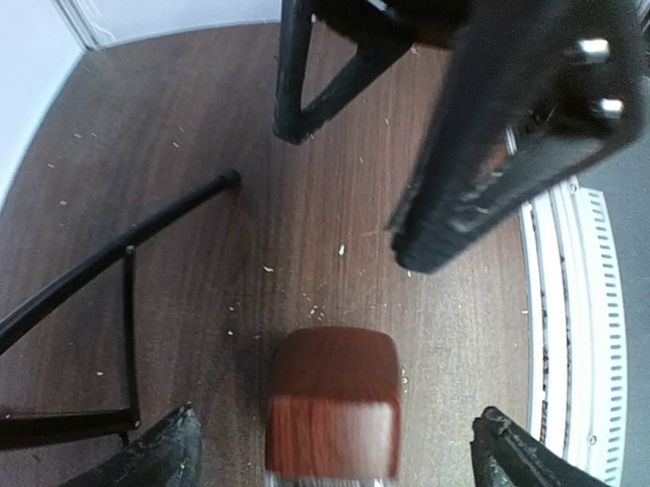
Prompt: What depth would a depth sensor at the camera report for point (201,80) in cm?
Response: 40

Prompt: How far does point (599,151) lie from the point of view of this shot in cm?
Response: 7

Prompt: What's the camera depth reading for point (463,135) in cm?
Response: 6

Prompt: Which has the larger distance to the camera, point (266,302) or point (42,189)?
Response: point (42,189)

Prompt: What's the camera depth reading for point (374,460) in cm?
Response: 8

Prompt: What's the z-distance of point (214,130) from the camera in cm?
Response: 36

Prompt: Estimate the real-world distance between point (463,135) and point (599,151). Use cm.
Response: 5

